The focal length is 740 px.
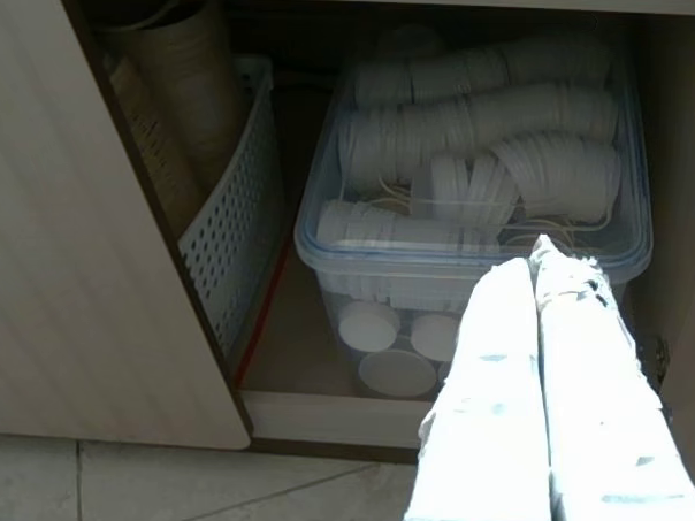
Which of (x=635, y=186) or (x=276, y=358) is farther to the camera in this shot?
(x=276, y=358)

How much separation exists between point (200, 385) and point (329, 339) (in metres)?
0.182

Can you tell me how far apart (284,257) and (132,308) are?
0.327 metres

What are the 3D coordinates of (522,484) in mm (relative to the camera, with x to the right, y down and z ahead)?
(20, 26, 82)

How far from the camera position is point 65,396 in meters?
0.773

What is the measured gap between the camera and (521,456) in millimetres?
86

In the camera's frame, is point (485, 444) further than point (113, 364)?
No

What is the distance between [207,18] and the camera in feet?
2.519

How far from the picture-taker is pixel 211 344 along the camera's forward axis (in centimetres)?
66.9

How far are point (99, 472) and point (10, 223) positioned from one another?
38.1 centimetres

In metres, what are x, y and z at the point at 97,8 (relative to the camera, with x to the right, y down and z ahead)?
(-0.221, -0.226, 0.738)

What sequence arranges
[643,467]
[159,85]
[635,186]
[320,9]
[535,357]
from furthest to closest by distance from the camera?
1. [320,9]
2. [159,85]
3. [635,186]
4. [535,357]
5. [643,467]

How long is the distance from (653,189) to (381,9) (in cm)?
40.4

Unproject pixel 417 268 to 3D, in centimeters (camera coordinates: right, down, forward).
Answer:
(5.8, 0.7, 61.5)

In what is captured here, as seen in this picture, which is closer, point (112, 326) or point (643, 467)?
point (643, 467)

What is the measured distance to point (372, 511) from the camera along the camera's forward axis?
0.779 metres

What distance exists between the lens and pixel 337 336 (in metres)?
0.727

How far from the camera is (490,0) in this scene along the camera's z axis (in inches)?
20.12

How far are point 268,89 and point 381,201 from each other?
26.0cm

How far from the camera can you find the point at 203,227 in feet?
2.367

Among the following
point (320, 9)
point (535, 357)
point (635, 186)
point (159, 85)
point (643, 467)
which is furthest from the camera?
point (320, 9)

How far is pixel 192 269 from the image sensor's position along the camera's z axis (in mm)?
715
